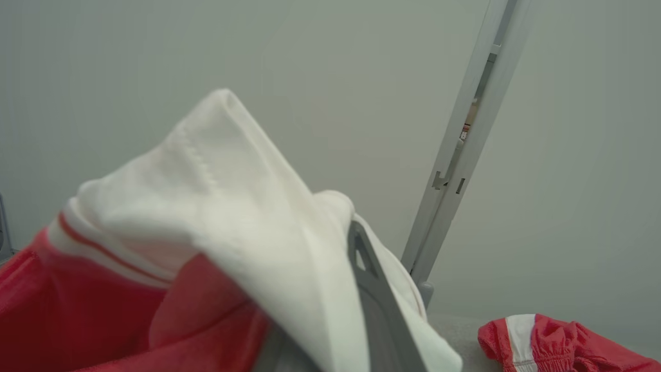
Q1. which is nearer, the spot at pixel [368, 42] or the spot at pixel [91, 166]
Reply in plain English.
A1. The spot at pixel [368, 42] is closer.

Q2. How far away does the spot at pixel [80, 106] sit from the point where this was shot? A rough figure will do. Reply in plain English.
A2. Around 27 inches.

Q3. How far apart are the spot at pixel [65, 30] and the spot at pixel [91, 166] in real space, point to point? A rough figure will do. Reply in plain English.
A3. My estimate is 11 inches.

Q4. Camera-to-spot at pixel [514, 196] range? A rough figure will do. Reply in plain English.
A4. Depth: 27 inches.

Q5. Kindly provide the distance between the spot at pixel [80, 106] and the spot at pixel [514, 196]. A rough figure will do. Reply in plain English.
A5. Somewhere around 37 inches.

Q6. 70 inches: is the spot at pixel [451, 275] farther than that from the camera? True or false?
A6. False.

